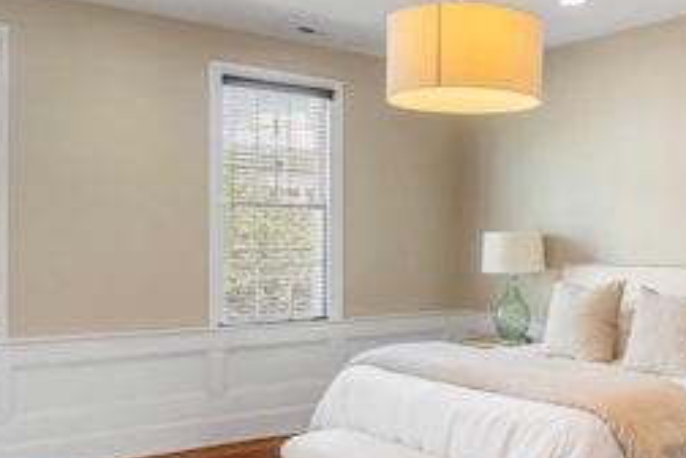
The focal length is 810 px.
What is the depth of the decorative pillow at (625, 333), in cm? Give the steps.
Endpoints: (629, 298), (618, 360)
Real size: about 37.5 cm
Size in pixels = sqrt((629 - 618)^2 + (360 - 298)^2) = 63 px
Depth = focal length * real size / size in pixels = 810 * 37.5 / 63 = 482.1 cm
